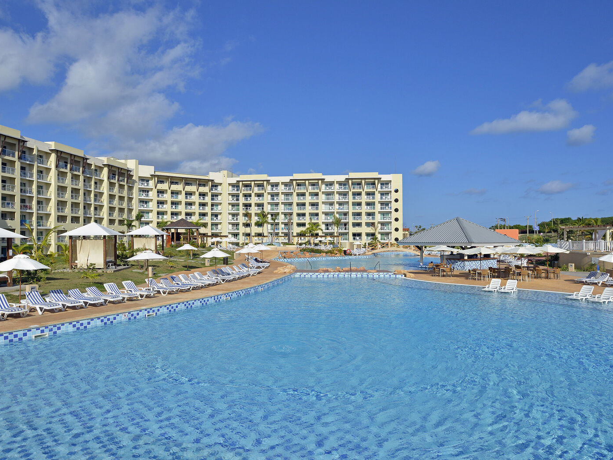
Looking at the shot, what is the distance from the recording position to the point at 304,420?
6273 mm

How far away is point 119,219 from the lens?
2235 inches

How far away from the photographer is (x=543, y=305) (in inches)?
590

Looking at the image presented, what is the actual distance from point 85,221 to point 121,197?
29.5 ft

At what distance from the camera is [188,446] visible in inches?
219

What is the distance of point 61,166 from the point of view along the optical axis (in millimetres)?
46425

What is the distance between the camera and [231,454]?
5358mm

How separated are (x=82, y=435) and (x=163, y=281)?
1205 cm

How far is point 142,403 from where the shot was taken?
683 cm

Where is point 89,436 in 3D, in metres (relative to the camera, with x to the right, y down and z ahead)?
(-2.84, 2.70, 5.83)

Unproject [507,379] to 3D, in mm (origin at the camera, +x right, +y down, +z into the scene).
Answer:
(3636, 2698, 7826)

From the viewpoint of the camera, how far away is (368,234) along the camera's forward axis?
72.2 m

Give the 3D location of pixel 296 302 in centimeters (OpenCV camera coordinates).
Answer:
(-37, 267, 1628)

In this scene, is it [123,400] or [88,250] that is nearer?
[123,400]

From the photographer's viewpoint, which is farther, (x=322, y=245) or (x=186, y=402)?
(x=322, y=245)

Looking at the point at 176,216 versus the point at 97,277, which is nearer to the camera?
the point at 97,277

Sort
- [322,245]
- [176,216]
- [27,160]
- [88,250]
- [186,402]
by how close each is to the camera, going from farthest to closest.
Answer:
[176,216] → [322,245] → [27,160] → [88,250] → [186,402]

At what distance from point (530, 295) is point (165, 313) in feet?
44.9

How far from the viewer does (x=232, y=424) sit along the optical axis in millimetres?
6151

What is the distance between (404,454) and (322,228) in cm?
6755

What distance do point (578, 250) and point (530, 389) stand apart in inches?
896

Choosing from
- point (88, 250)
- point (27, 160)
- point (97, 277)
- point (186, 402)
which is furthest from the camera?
point (27, 160)

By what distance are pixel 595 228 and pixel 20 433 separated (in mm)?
30129
